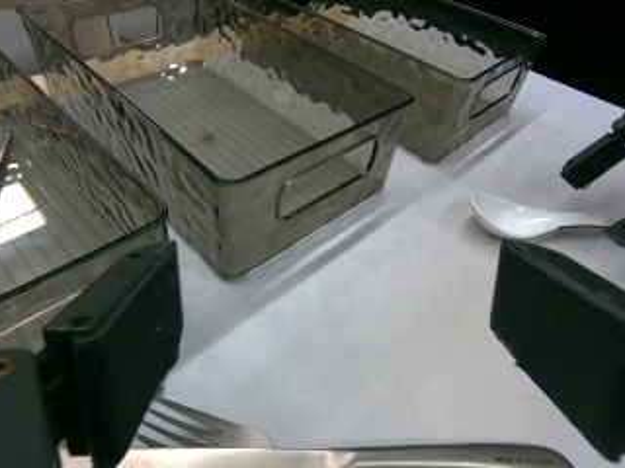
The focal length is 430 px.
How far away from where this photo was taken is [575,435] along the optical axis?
0.211 m

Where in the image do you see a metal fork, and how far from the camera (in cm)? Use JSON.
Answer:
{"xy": [192, 429], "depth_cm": 18.9}

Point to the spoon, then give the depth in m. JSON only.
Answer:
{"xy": [524, 215], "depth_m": 0.323}

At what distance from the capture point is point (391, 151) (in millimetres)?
295

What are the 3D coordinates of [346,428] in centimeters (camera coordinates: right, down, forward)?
(1.6, 9.2, 20.0)

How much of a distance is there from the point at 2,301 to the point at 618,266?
1.171ft

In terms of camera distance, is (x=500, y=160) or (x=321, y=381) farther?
(x=500, y=160)

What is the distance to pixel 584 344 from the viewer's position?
2.78 inches

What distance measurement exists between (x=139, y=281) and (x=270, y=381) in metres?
0.151

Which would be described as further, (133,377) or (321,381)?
(321,381)

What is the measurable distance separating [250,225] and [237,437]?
0.339 feet

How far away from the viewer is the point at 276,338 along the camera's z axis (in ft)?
0.750

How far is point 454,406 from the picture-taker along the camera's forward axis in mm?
214

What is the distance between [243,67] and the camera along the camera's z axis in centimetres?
39.0

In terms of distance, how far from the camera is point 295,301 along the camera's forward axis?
247 millimetres

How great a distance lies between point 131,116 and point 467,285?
227mm

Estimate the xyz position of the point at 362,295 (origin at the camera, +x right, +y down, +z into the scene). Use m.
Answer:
(0.030, 0.037, 0.256)

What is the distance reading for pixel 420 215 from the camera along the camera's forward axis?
0.312 m

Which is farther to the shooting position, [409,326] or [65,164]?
[65,164]
